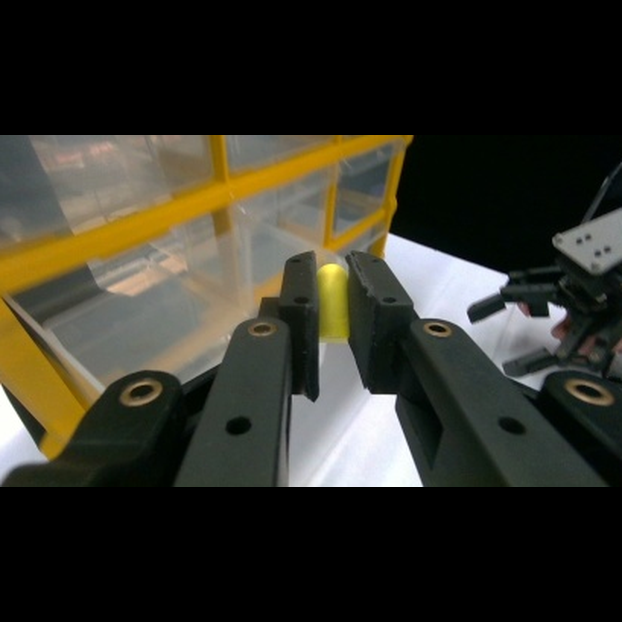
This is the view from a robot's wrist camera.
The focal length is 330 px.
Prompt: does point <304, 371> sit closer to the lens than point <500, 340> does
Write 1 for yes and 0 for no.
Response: 1

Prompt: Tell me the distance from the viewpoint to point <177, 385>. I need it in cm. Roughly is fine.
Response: 6

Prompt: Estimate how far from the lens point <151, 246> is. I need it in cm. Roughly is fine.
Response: 18

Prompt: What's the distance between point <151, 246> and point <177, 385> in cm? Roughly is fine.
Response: 14

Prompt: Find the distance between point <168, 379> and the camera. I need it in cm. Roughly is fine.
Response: 7

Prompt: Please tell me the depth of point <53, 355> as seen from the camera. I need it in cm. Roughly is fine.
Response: 15

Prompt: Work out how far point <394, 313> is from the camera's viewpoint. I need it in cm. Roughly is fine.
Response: 8

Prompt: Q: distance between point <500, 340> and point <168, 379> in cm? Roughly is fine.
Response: 44

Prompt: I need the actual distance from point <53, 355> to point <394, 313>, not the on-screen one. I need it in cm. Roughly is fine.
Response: 15

